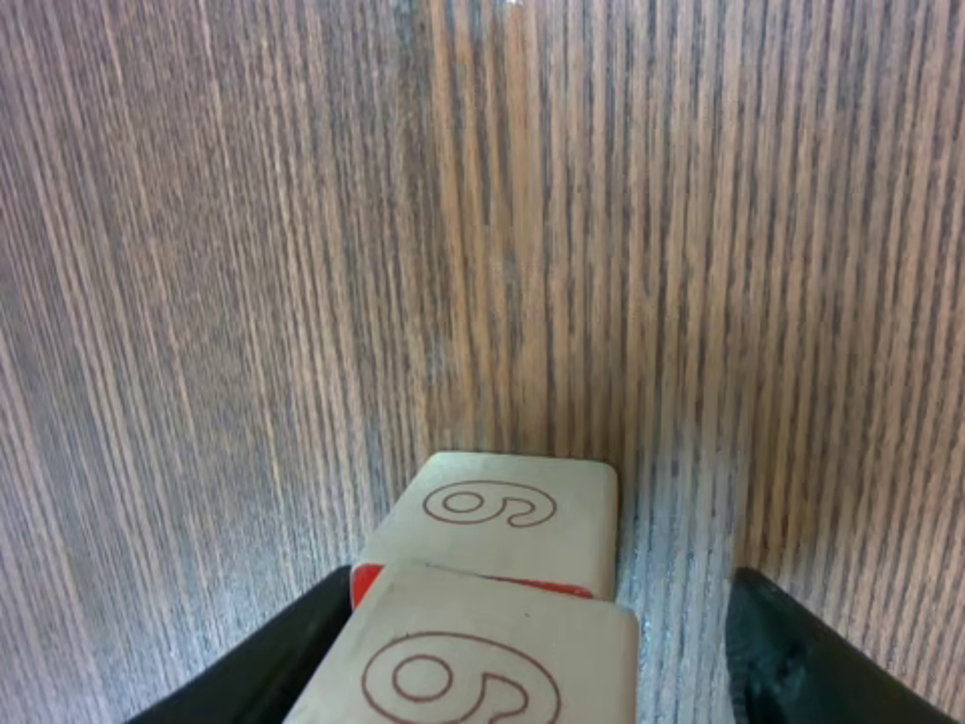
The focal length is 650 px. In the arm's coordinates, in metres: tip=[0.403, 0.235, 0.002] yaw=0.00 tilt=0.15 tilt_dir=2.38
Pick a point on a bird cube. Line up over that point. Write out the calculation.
Bird cube: pixel (499, 515)
Going straight down, the gripper lands at: (556, 551)
Gap right in the picture: about -0.006 m
Gap up in the picture: about 0.018 m
Picture right, in the arm's axes = (cos(yaw), sin(yaw)) = (cos(0.00), sin(0.00)) = (1.000, 0.000)
Picture up, in the arm's axes = (-sin(yaw), cos(yaw)) = (0.000, 1.000)
Move = gap right * picture right + gap up * picture up = -0.006 * (1.000, 0.000) + 0.018 * (0.000, 1.000) = (-0.006, 0.018) m
New position = tip + move = (0.403, 0.235) + (-0.006, 0.018) = (0.397, 0.253) m
Length of the move = sqrt((-0.006)^2 + 0.018^2) = 0.019 m
Already lined up (within 0.02 m)? 0.019 < 0.02, so yes
